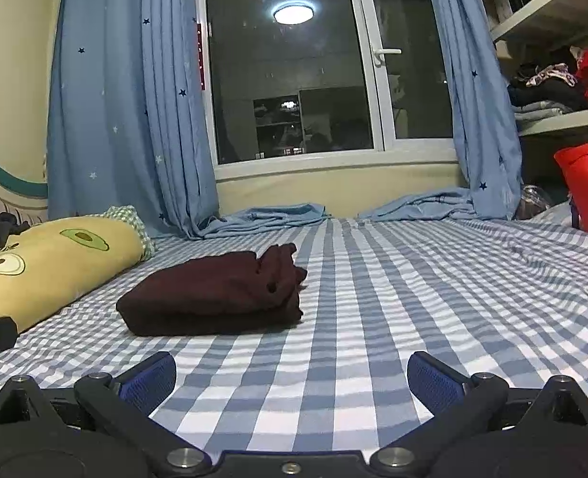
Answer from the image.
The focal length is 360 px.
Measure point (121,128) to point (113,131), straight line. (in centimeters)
5.8 centimeters
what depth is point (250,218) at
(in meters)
1.520 meters
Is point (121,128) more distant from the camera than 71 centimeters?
yes
